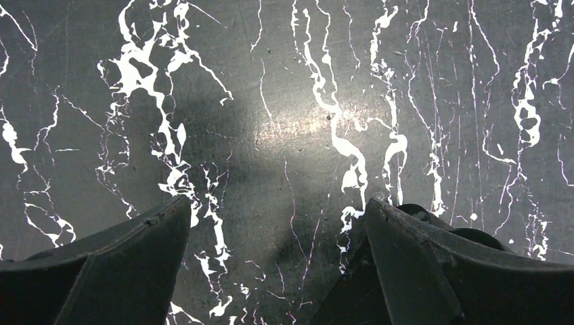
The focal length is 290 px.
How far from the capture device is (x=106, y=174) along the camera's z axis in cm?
21.4

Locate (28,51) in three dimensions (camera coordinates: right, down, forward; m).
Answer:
(-0.173, -0.078, 0.198)

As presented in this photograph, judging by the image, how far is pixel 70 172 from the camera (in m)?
0.210

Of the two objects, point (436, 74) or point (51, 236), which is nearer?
point (51, 236)

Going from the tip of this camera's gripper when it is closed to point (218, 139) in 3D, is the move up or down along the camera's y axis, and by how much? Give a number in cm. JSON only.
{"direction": "up", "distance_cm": 3.7}

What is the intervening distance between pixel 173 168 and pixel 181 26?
0.104 m

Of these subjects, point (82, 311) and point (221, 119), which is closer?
point (82, 311)

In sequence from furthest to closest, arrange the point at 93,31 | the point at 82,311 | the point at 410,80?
the point at 410,80, the point at 93,31, the point at 82,311

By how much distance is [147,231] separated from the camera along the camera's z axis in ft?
0.321

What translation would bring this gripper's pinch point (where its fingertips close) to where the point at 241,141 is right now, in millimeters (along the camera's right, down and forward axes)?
(-29, -36, 76)

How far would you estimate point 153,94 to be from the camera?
0.697ft

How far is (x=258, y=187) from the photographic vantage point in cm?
23.2

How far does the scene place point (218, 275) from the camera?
0.235 m

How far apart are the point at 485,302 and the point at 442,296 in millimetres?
18

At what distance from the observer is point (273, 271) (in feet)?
0.792

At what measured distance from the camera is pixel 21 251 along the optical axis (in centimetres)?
21.1

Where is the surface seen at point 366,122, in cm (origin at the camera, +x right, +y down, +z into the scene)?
(6.9, -3.5, 23.8)

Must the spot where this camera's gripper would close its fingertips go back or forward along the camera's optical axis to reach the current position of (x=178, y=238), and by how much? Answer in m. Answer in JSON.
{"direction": "back", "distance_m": 0.021}

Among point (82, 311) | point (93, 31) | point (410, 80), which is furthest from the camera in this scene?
point (410, 80)

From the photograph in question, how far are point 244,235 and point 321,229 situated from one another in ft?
0.209

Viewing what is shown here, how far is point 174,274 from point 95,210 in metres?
0.131

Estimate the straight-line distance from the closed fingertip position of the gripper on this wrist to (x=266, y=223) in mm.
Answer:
92

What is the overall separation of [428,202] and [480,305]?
205 millimetres

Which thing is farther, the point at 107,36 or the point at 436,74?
the point at 436,74

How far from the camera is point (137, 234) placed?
91 millimetres

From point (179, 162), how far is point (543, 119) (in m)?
0.319

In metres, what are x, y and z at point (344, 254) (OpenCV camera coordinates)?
(0.054, 0.076, 0.249)
